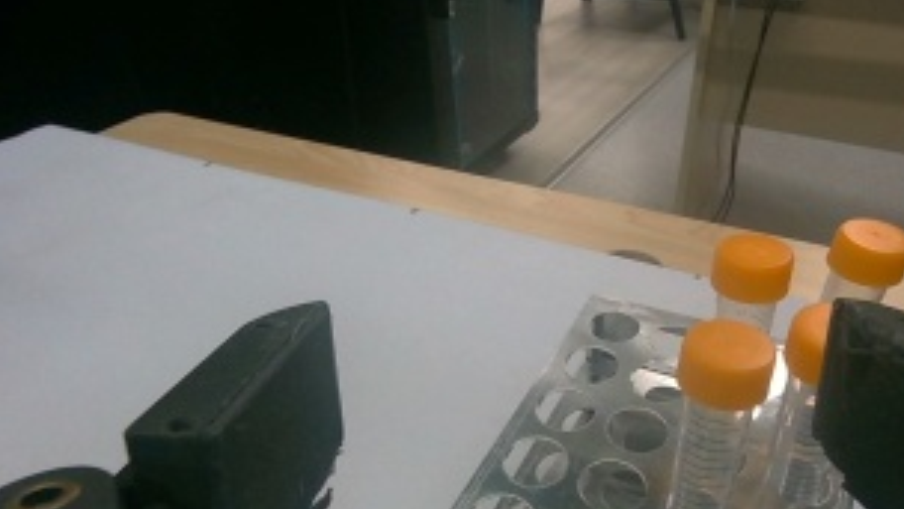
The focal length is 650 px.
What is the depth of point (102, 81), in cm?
117.4
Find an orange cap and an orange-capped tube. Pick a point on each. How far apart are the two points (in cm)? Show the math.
Orange cap: pixel (727, 346), depth: about 14.3 cm
Orange-capped tube: pixel (753, 257), depth: about 17.0 cm
Difference across the image: about 2.8 cm
Depth difference = 17.0 - 14.3 = 2.7 cm
Distance = sqrt(difference across the image^2 + depth difference^2) = sqrt(2.8^2 + 2.7^2) = 3.9 cm
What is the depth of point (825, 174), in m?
2.022
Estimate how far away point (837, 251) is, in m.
0.184
